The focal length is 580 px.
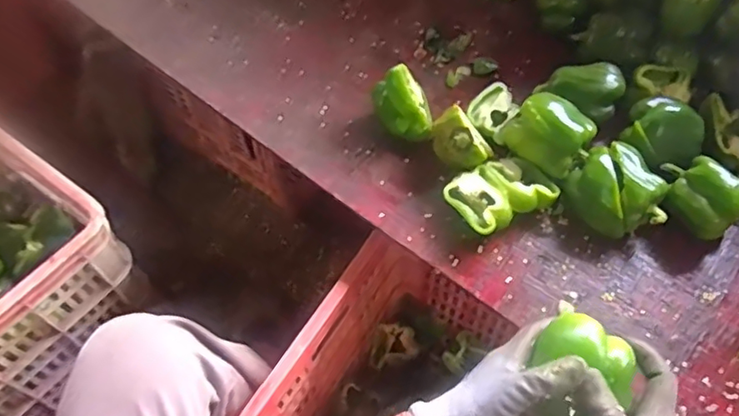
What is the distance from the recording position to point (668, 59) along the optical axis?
730 millimetres

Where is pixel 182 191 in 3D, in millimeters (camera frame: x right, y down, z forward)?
(-341, -28, 1117)

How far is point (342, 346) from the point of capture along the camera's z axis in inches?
29.87

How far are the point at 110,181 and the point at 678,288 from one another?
0.965 metres

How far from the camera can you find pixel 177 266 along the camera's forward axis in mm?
1047

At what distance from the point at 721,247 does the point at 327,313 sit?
0.455 metres

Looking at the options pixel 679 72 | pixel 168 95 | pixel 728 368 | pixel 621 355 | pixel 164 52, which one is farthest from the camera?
pixel 168 95

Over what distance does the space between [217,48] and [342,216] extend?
346 mm

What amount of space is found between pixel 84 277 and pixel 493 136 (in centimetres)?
54.1

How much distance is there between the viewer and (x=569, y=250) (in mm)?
623

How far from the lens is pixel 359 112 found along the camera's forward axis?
740mm

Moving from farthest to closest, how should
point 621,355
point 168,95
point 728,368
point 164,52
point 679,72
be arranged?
point 168,95 > point 164,52 > point 679,72 > point 728,368 > point 621,355

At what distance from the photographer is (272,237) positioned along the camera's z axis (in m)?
1.027

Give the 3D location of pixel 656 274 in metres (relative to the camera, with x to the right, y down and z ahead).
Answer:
(0.314, 0.073, 0.602)

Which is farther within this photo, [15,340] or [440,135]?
[15,340]

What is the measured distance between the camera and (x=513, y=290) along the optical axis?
23.35 inches

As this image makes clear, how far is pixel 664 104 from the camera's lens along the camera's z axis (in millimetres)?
635

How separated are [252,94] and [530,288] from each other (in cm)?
41.6

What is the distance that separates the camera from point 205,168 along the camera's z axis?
111.5 cm

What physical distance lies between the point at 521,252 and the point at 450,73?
279 mm

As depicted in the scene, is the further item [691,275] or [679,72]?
[679,72]

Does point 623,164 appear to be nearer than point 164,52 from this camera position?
Yes

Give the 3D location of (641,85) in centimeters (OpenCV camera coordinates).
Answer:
(33.3, -14.9, 68.7)
